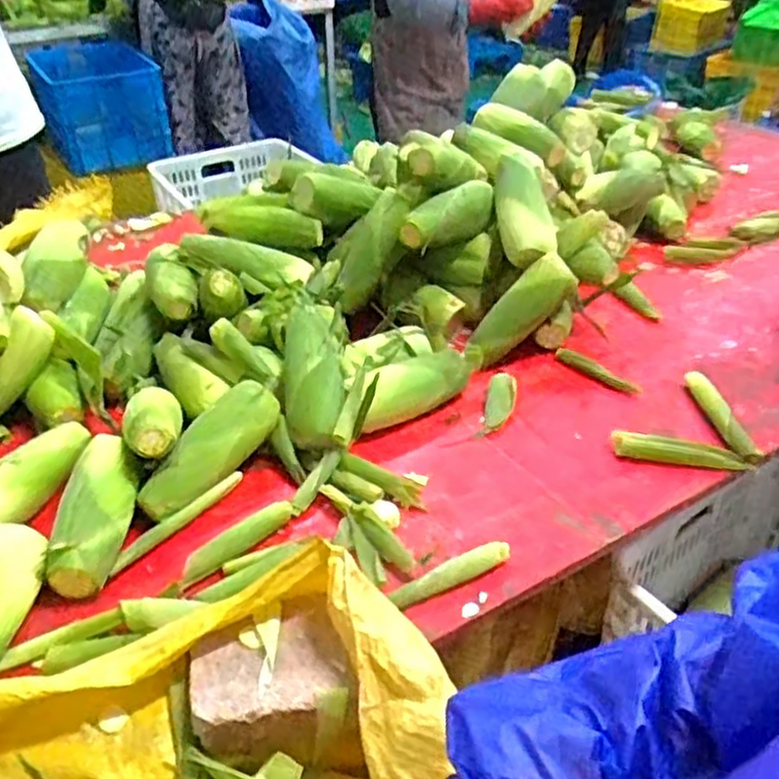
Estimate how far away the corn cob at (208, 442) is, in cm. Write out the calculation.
Edges: (144, 513), (269, 390)
Physical size ≈ 19.5 cm
Size in the image = sqrt((269 - 144)^2 + (513 - 390)^2) = 175 px
Focal length ≈ 720 px
Distance = focal length * physical size / size in the image = 720 * 19.5 / 175 = 80.2 cm
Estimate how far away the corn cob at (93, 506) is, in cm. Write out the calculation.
Edges: (120, 437), (66, 598)
Physical size ≈ 17.7 cm
Size in the image = sqrt((120 - 66)^2 + (598 - 437)^2) = 170 px
Distance = focal length * physical size / size in the image = 720 * 17.7 / 170 = 75.0 cm
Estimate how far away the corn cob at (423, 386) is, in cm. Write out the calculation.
Edges: (363, 432), (471, 366)
Physical size ≈ 16.5 cm
Size in the image = sqrt((471 - 363)^2 + (432 - 366)^2) = 127 px
Distance = focal length * physical size / size in the image = 720 * 16.5 / 127 = 93.5 cm
